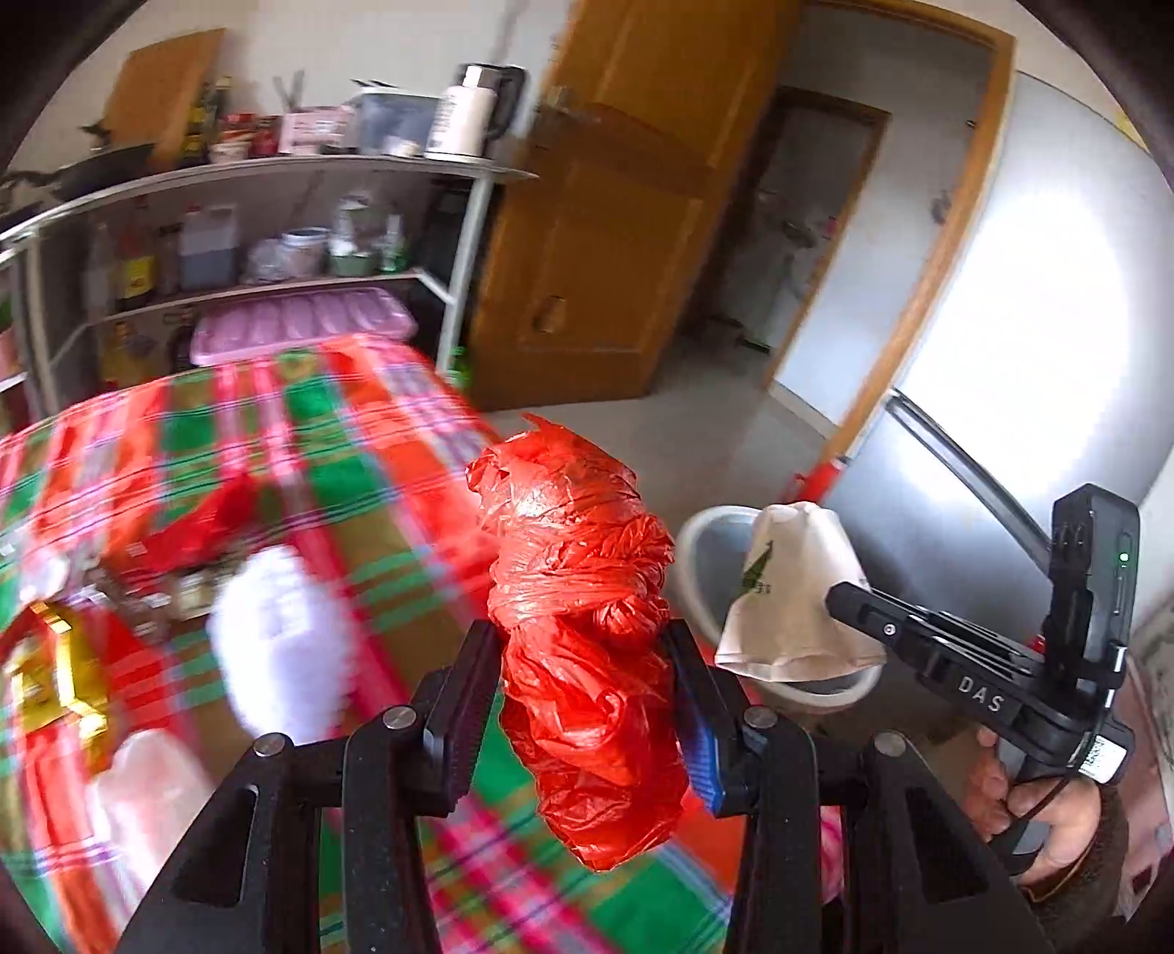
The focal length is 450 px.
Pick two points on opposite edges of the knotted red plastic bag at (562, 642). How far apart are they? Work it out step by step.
Physical size ≈ 3.7 cm
Endpoints: (504, 651), (663, 629)
Size in the image = √((663 - 504)² + (651 - 629)²) = 161 px
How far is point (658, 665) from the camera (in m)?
0.096
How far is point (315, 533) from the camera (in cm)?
23.5
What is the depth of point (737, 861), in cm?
15.9
